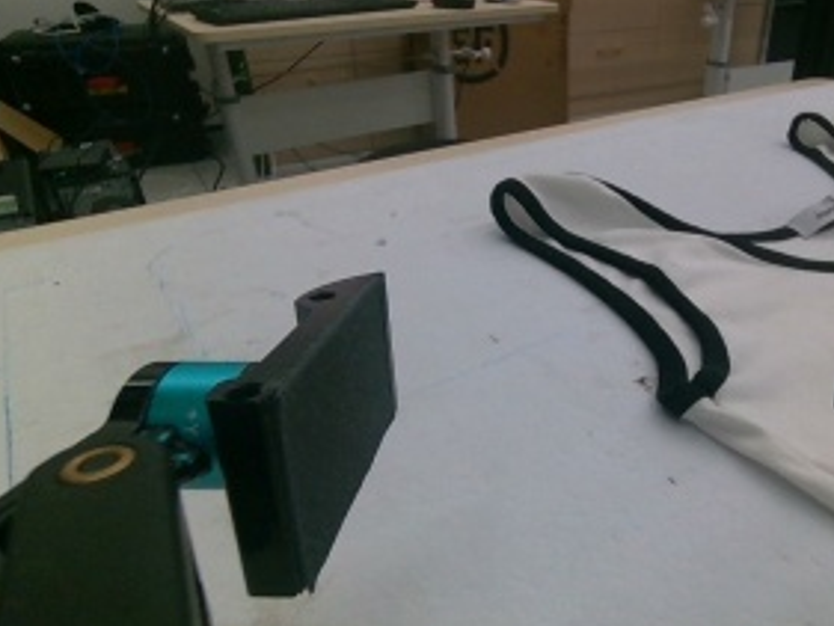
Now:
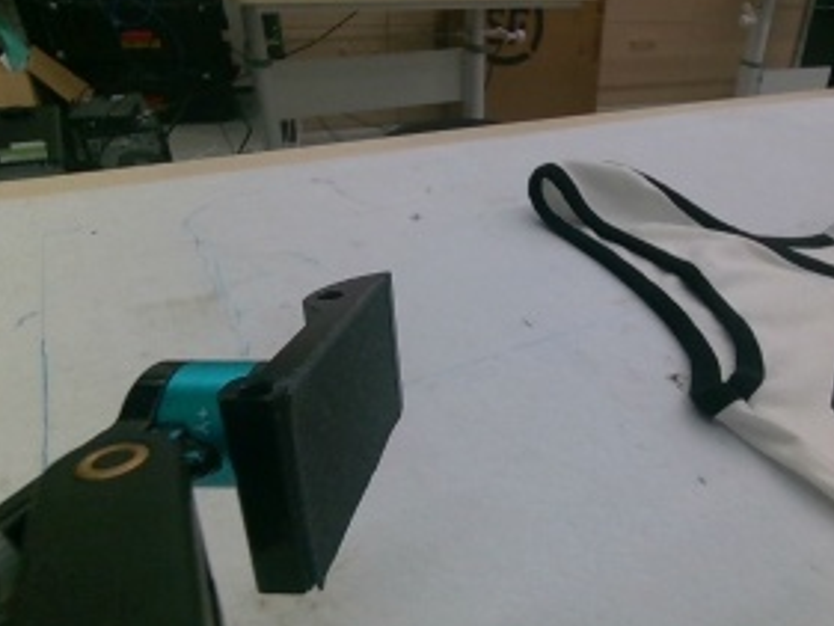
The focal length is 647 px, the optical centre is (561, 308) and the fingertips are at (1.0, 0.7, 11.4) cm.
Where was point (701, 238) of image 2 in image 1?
[665, 241]
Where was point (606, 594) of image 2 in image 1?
[580, 602]
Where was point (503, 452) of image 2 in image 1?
[473, 469]
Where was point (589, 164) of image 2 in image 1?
[549, 177]
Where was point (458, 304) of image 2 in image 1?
[425, 325]
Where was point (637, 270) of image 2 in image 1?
[602, 277]
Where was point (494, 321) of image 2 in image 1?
[461, 340]
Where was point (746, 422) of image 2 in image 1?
[712, 419]
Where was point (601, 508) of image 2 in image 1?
[572, 517]
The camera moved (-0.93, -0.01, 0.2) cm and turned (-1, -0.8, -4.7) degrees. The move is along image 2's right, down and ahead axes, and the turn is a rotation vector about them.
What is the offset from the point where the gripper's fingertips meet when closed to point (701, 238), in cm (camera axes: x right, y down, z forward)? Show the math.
Same point in image 1: (665, 241)
Lens distortion: small
With the camera's turn undone = (665, 241) rotated by (1, 0.8, 4.7) degrees = (680, 239)
Parallax in x = 680 - 701 = -21 px
Pixels from centre = 680 - 561 = 119 px
Depth = (focal length * move right - pixels from centre * move ahead) / parallax = (647 * (-0.93) - 119 * 0.2) / (-21) = (-601.71 - 23.8) / (-21) = -625.51 / (-21) = 29.8 cm
Right of the camera = (x - centre x) * depth / focal length = (701 - 561) * 29.8 / 647 = 6.4 cm
Down from the camera = (y - centre y) * depth / focal length = (238 - 308) * 29.8 / 647 = -3.2 cm
From the fingertips = (right, down, depth) - fingertips = (6.4, -3.2, 29.8) - (1.0, 0.7, 11.4) = (5.4, -3.9, 18.4) cm
Between the fingers? no
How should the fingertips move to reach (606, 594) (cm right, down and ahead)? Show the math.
Same point in image 1: (580, 602)
Lens distortion: small
With the camera's turn undone = (580, 602) rotated by (1, 0.8, 4.7) degrees = (565, 589)
Parallax in x = 565 - 606 = -41 px
Pixels from centre = 565 - 561 = 4 px
Depth = (focal length * move right - pixels from centre * move ahead) / parallax = (647 * (-0.93) - 4 * 0.2) / (-41) = (-601.71 - 0.8) / (-41) = -602.51 / (-41) = 14.7 cm
Right of the camera = (x - centre x) * depth / focal length = (606 - 561) * 14.7 / 647 = 1.0 cm
Down from the camera = (y - centre y) * depth / focal length = (594 - 308) * 14.7 / 647 = 6.5 cm
From the fingertips = (right, down, depth) - fingertips = (1.0, 6.5, 14.7) - (1.0, 0.7, 11.4) = (0.0, 5.8, 3.3) cm
Between the fingers? no
